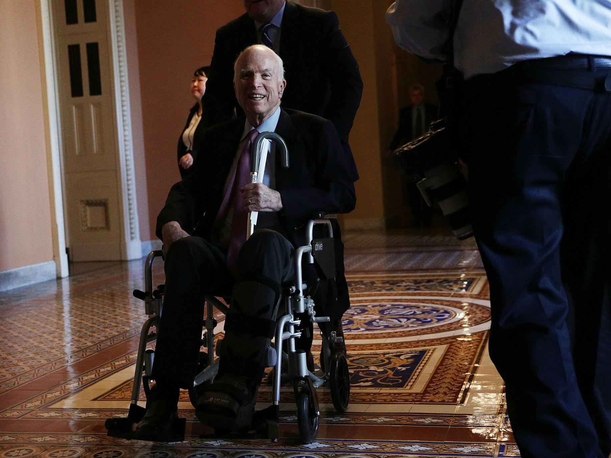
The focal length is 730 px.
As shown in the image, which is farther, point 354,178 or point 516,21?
point 354,178

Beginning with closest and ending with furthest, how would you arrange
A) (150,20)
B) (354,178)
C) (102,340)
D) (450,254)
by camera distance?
(354,178), (102,340), (450,254), (150,20)

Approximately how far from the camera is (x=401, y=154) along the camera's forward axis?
143 centimetres

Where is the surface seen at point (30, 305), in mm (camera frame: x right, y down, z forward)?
(-1759, 489, 4674)

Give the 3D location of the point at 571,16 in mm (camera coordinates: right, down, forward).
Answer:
(454, -362, 1247)

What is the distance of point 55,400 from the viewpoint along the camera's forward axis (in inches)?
96.7

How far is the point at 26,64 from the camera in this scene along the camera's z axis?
5.83m

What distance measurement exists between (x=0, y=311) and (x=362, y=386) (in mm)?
2952

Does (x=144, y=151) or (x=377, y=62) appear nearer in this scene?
(x=144, y=151)

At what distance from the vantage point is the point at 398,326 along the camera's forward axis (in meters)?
3.41

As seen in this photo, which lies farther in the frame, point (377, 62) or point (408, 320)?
point (377, 62)

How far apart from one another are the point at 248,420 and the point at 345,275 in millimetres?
3823

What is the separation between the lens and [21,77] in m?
5.77

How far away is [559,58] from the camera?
1.27 m

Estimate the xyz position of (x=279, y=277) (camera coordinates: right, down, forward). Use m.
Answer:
(-0.06, 0.12, 1.82)

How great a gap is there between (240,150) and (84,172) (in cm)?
559

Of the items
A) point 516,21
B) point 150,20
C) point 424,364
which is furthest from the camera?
point 150,20

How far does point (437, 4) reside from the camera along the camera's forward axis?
1405 mm

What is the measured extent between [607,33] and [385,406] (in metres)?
1.30

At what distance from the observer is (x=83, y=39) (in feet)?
23.6

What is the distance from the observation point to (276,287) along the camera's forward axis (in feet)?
5.88

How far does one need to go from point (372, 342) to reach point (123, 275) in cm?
346

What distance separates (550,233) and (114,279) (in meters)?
4.90
